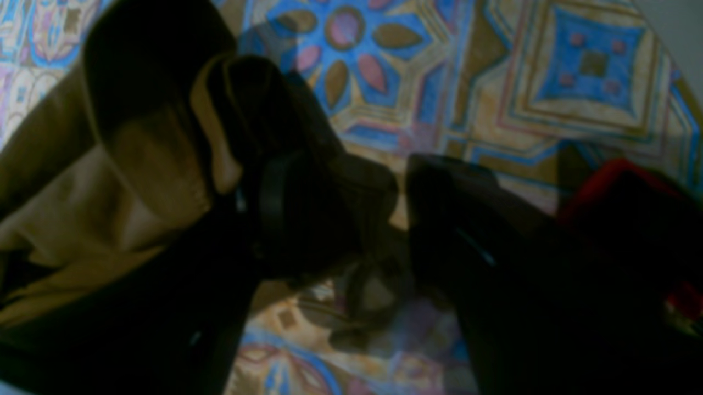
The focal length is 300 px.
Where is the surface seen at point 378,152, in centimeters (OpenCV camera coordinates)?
(1.0, -1.6, 11.0)

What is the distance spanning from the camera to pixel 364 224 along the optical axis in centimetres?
11.2

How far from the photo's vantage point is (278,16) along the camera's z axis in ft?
0.389

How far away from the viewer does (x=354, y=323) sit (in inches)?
4.60

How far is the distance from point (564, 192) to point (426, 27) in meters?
0.071

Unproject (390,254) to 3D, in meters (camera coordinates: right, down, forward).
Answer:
(0.014, 0.021, 0.111)

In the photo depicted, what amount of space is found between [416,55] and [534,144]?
0.049m

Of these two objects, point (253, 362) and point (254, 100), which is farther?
point (253, 362)

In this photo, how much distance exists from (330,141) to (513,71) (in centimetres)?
6.6

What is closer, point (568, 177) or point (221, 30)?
point (568, 177)

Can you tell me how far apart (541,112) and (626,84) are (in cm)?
2.4

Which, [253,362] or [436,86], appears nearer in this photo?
[436,86]

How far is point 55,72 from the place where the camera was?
0.156 metres

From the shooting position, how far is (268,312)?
128mm

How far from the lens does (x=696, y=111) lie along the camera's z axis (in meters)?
0.084

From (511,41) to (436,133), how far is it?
0.119ft

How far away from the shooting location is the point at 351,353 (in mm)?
118

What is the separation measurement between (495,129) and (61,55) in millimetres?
213

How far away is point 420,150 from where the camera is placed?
0.347ft

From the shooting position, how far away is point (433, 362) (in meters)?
0.110

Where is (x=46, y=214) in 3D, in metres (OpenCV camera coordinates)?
(-0.114, 0.006, 0.111)
